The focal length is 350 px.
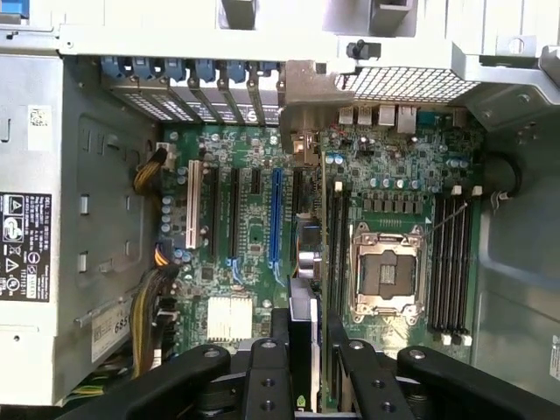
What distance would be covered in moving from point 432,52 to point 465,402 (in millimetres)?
177

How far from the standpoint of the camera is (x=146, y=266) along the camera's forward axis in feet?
1.077

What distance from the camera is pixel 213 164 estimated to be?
0.343m

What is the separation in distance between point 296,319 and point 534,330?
0.792 ft

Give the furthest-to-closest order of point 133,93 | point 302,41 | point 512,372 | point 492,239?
point 492,239 > point 512,372 > point 133,93 > point 302,41

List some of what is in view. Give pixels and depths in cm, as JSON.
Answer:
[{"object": "CPU socket", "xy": [385, 276], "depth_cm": 34.6}]

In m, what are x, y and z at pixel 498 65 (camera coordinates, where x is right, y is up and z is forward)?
(0.135, 0.092, 0.212)

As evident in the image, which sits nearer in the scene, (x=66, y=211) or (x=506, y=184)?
(x=66, y=211)

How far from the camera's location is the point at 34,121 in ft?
0.647

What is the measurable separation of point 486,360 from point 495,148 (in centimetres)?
20.4

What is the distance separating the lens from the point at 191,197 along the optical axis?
331 millimetres

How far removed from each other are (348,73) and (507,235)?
8.65 inches

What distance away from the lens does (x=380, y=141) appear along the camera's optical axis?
341 mm

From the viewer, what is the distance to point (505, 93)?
9.60 inches

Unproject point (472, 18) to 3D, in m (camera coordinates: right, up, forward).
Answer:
(0.199, 0.203, 0.356)

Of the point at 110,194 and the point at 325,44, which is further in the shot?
the point at 110,194

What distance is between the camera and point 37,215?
0.658 feet

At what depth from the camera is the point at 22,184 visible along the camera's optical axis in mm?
199
